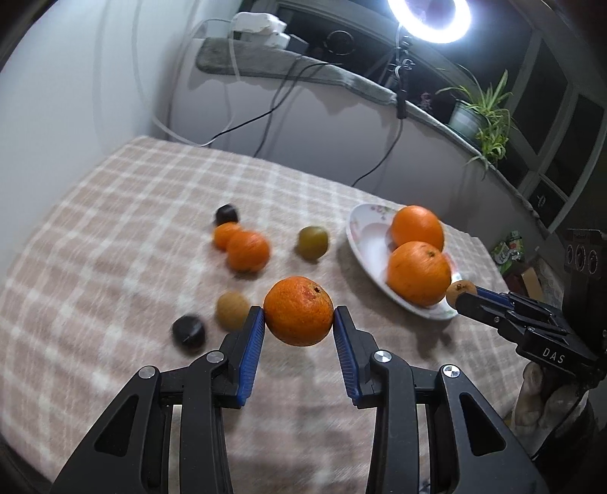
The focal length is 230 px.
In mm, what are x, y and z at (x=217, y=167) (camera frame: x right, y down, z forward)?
(-117, -119, 301)

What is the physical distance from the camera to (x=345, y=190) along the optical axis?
1.242 ft

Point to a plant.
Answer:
(483, 110)

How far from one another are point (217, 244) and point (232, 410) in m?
0.14

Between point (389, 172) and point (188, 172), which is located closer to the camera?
point (188, 172)

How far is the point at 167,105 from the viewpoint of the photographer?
1.263 ft

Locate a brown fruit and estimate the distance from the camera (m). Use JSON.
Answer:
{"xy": [459, 290], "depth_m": 0.156}

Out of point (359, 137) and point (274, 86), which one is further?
point (359, 137)

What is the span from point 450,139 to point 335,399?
2.024 ft

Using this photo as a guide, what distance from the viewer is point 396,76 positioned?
0.38 m

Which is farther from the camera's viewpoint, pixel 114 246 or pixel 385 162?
pixel 385 162

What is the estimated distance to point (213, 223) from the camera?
0.23m

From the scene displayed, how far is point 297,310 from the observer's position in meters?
0.11

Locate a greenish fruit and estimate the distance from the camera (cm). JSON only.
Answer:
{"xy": [312, 243], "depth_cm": 22.2}

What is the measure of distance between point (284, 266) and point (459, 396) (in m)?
0.18

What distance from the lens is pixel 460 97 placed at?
46.0 cm

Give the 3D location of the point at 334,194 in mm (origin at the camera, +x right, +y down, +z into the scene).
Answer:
(53, -88, 353)

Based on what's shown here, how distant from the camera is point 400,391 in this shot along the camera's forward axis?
58mm

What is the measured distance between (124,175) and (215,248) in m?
0.18

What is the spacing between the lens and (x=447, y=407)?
4.9cm
